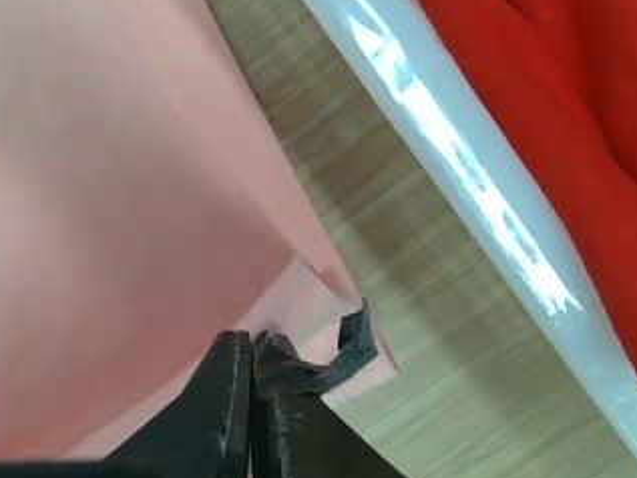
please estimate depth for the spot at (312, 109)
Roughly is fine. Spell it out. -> two hundred thirty-eight millimetres
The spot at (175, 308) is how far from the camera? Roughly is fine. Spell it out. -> two hundred fifty millimetres
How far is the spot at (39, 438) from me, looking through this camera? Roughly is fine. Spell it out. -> two hundred fifty-eight millimetres
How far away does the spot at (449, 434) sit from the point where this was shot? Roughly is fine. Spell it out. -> two hundred sixty-six millimetres
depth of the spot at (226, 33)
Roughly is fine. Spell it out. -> two hundred thirty-two millimetres
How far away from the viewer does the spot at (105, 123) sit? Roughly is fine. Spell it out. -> two hundred thirty-six millimetres
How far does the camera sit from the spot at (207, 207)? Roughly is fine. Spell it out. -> two hundred forty-three millimetres
